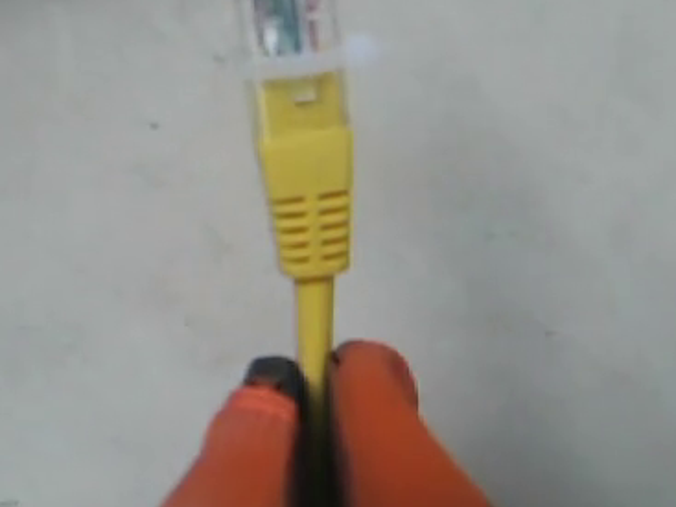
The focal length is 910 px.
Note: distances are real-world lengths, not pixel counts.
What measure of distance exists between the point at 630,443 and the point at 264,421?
127 mm

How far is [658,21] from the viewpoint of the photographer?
0.570ft

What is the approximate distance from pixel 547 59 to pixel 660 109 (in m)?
0.024

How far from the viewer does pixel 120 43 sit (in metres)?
0.172

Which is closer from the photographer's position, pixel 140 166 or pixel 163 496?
pixel 140 166

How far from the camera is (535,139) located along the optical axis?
180 mm

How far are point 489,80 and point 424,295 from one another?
46mm

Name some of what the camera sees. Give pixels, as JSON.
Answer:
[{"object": "yellow ethernet cable", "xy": [310, 176]}]

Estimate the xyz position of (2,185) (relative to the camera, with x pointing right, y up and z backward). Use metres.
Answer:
(-0.067, 0.014, -0.180)

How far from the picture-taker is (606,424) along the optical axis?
7.89 inches

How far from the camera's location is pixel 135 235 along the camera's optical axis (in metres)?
0.184

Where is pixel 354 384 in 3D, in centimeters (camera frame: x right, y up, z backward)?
(0.2, -1.5, -10.7)

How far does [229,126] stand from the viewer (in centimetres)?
17.7

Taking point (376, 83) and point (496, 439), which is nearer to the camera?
point (376, 83)

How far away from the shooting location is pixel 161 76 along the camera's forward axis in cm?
17.4

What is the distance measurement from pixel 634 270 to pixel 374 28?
0.073 metres

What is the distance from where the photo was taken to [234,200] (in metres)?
0.182
